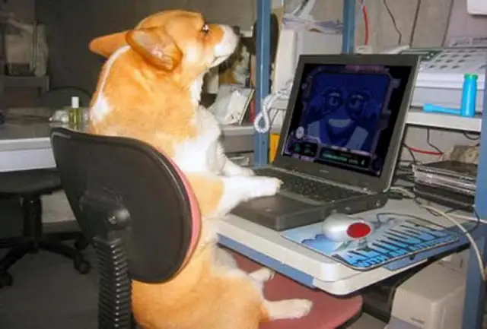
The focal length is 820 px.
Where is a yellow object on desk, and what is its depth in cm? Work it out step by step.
Position in the image: (273, 146)
Opposite edges: (270, 161), (275, 134)
Size in pixels = sqrt((275 - 270)^2 + (161 - 134)^2) = 27 px
Actual size ≈ 7.7 cm
Distance from the camera = focal length * actual size / size in pixels = 820 * 7.7 / 27 = 233.9 cm
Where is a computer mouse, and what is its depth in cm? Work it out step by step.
Position in the image: (345, 228)
Opposite edges: (322, 226), (373, 229)
Size in pixels = sqrt((373 - 322)^2 + (229 - 226)^2) = 51 px
Actual size ≈ 9.5 cm
Distance from the camera = focal length * actual size / size in pixels = 820 * 9.5 / 51 = 152.7 cm
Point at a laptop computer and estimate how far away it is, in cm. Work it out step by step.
Position in the image: (337, 139)
Opposite edges: (279, 230), (390, 55)
Size in pixels = sqrt((390 - 279)^2 + (230 - 55)^2) = 207 px
Actual size ≈ 47.4 cm
Distance from the camera = focal length * actual size / size in pixels = 820 * 47.4 / 207 = 187.8 cm
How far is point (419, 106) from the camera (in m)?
1.896
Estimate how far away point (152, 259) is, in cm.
147.5
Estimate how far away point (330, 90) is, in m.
1.961
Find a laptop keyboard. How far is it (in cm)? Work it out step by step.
Position in the image: (308, 186)
Opposite edges: (255, 171), (362, 194)
Size in pixels = sqrt((362 - 255)^2 + (194 - 171)^2) = 109 px
Actual size ≈ 24.4 cm
Distance from the camera = focal length * actual size / size in pixels = 820 * 24.4 / 109 = 183.6 cm
